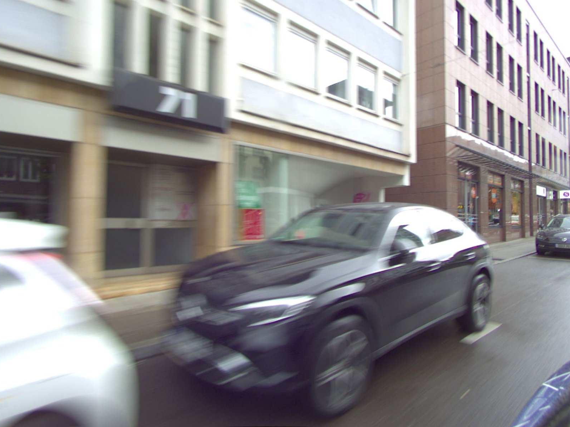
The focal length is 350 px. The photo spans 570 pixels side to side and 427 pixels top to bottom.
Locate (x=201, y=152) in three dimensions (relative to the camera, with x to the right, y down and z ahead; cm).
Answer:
(-157, -110, 655)

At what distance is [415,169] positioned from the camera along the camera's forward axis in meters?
15.0

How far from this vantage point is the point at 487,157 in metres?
15.5

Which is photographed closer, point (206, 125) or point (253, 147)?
point (206, 125)

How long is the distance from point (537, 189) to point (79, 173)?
26.0m

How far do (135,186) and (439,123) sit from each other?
12.3 metres

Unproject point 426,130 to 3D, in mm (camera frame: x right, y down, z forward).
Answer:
(6129, -3474, 15649)

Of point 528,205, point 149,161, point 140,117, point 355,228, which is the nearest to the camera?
point 355,228

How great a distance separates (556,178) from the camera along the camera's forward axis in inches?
1039

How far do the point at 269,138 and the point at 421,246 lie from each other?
187 inches

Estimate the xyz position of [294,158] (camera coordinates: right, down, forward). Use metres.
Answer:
(0.20, -1.25, 8.34)

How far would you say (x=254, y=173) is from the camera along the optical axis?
838 centimetres

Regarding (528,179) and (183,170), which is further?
(528,179)

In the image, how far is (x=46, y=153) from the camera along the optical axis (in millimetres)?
5718

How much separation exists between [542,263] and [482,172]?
259 inches

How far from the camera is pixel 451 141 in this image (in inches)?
562

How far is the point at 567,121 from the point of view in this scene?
99.4 feet

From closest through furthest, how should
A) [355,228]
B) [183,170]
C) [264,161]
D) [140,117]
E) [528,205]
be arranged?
[355,228] < [140,117] < [183,170] < [264,161] < [528,205]

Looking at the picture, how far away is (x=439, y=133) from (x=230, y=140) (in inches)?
411

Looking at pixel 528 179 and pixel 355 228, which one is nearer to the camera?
pixel 355 228

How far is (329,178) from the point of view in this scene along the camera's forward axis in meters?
9.75

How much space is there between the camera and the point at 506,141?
19075 mm

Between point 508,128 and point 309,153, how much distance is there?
51.8 feet
